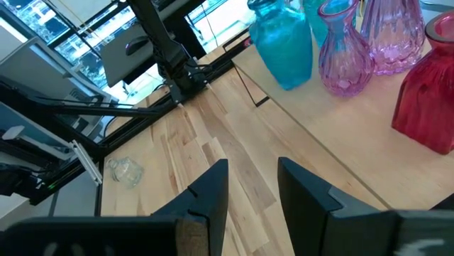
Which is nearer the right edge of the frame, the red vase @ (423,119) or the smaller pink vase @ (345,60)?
the red vase
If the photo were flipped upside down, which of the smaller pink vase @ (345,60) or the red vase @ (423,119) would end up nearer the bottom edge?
the smaller pink vase
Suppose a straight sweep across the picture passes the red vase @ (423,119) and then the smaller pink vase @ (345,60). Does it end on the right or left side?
left
